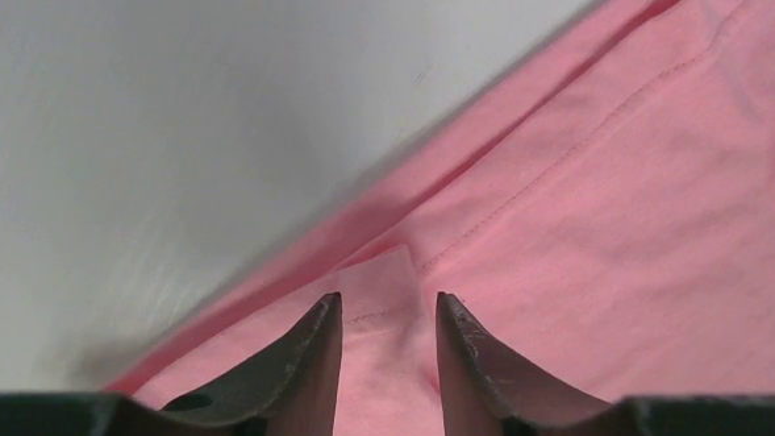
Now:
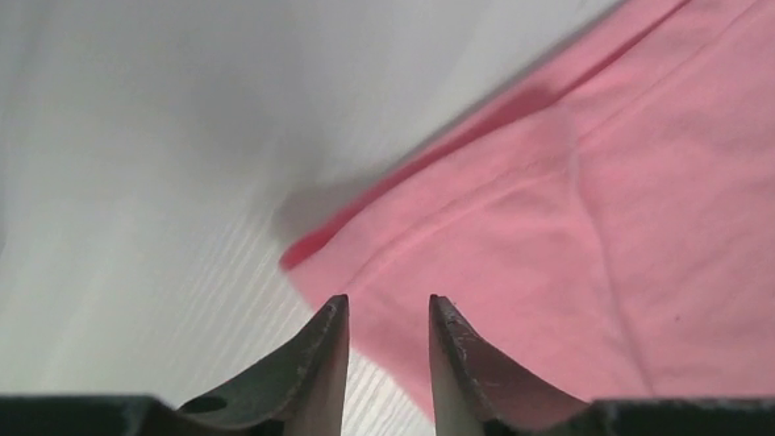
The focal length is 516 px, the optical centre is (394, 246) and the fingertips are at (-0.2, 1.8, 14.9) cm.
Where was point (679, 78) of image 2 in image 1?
[548, 184]
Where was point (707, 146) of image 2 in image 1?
[592, 255]
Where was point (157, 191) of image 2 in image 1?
out of view
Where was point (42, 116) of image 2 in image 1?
out of view
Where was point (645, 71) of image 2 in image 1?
[504, 180]
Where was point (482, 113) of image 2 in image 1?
[314, 235]
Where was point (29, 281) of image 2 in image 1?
out of view
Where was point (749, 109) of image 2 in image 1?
[639, 212]
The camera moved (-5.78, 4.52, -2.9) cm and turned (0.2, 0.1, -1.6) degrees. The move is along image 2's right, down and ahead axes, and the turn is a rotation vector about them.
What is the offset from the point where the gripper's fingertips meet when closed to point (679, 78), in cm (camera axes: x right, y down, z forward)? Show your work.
Match in image 1: (548, 184)
Lens distortion: small
Without the rotation = (548, 184) rotated by (-0.2, -0.1, 1.6) degrees = (549, 190)
Shift in x = 549 - 679 = -130 px
Pixels from centre = 549 - 394 = 155 px
Depth = (focal length * move right - pixels from centre * move ahead) / shift = (516 * (-5.78) - 155 * (-2.9)) / (-130) = (-2982.48 - (-449.5)) / (-130) = -2532.98 / (-130) = 19.5 cm
Right of the camera = (x - centre x) * depth / focal length = (679 - 394) * 19.5 / 516 = 10.8 cm
Down from the camera = (y - centre y) * depth / focal length = (78 - 246) * 19.5 / 516 = -6.3 cm
Offset = (right, down, depth) - fingertips = (10.8, -6.3, 19.5) - (-0.2, 1.8, 14.9) = (11.0, -8.1, 4.6) cm
Between the fingers? no
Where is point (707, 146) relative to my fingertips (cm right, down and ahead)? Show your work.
Match in image 1: (592, 255)
Lens distortion: small
Without the rotation = (592, 255) rotated by (-0.2, -0.1, 1.6) degrees = (591, 262)
Shift in x = 591 - 707 = -116 px
Pixels from centre = 591 - 394 = 197 px
Depth = (focal length * move right - pixels from centre * move ahead) / shift = (516 * (-5.78) - 197 * (-2.9)) / (-116) = (-2982.48 - (-571.3)) / (-116) = -2411.18 / (-116) = 20.8 cm
Right of the camera ≈ 12.8 cm
Down from the camera ≈ -4.1 cm
Offset = (right, down, depth) - fingertips = (12.8, -4.1, 20.8) - (-0.2, 1.8, 14.9) = (13.0, -5.9, 5.9) cm
Between the fingers? no
